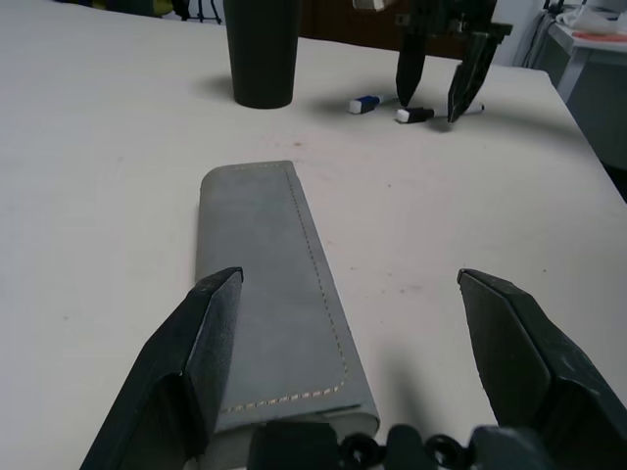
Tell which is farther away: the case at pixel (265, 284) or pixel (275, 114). Pixel (275, 114).
